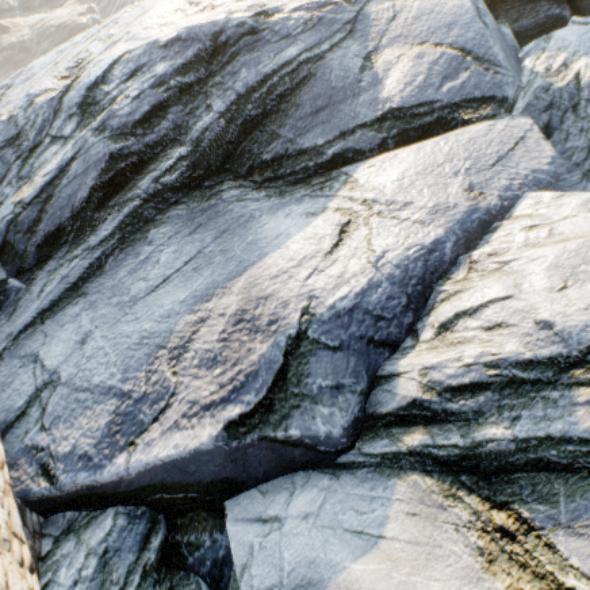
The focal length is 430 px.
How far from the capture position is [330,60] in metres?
9.94

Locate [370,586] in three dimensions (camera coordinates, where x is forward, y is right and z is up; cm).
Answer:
(419, 64, -259)

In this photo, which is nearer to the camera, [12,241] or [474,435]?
[474,435]

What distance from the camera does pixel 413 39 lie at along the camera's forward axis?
997 cm

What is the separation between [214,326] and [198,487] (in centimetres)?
202

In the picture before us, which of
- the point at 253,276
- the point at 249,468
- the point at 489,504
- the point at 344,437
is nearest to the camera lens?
the point at 489,504

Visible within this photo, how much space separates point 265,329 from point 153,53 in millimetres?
8200

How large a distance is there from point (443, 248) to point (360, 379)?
2.20 m

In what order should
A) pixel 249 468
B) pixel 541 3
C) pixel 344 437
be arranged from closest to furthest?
pixel 344 437
pixel 249 468
pixel 541 3

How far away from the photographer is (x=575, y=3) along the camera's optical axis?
43.3 ft

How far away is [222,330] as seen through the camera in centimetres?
590

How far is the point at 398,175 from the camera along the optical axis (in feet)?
24.8

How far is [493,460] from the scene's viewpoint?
4.55 metres

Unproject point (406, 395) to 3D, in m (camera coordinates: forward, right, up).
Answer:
(5.10, 1.21, -1.10)

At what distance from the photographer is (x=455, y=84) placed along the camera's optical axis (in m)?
8.81

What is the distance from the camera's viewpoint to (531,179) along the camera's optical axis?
22.2ft

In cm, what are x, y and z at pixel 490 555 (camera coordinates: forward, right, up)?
(417, 166, -224)

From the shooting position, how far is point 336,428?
16.1 feet

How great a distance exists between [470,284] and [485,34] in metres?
7.03

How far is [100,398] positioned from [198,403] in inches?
61.9

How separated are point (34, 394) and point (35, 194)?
4.55 m

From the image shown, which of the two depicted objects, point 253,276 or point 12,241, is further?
point 12,241

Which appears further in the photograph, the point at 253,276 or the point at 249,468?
the point at 253,276
